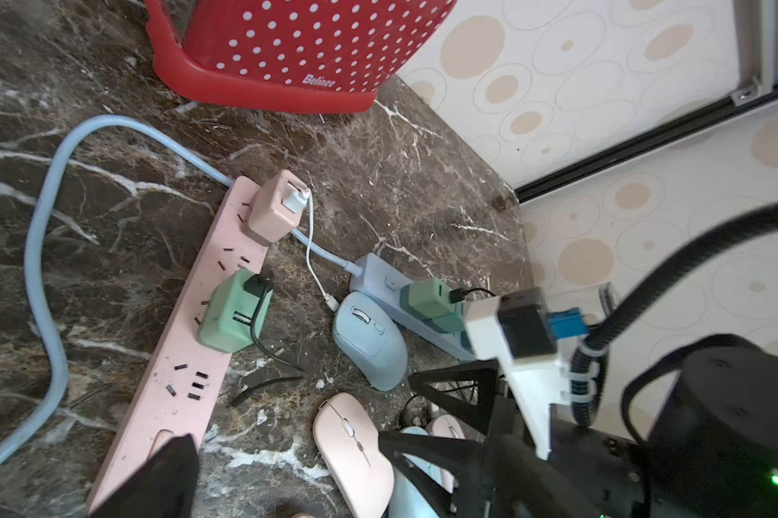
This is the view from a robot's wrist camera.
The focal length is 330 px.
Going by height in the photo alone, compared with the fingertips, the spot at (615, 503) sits lower.
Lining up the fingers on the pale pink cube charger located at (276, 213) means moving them 1.8 inches to the left and 0.7 inches up.
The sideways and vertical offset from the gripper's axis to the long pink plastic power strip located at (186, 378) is 3.8 inches to the left and 2.4 inches down.
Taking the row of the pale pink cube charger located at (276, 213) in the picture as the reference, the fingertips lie below it.
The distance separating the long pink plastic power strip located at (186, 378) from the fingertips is 5.8 inches.
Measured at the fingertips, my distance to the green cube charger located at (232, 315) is 4.5 inches.
